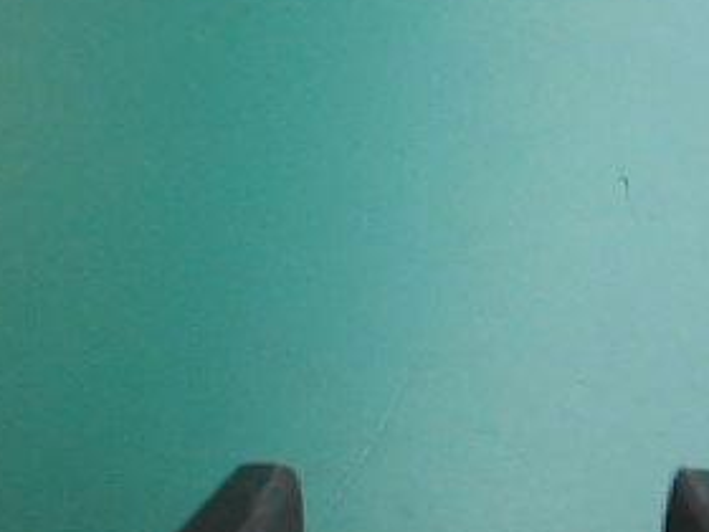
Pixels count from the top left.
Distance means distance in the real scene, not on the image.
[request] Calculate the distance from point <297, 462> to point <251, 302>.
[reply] 2.1 in or so.
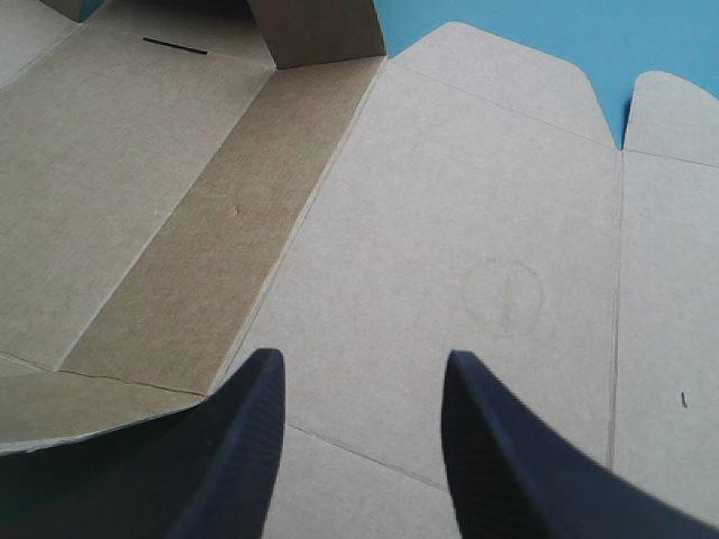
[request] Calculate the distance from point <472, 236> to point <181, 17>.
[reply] 12.8 in or so.
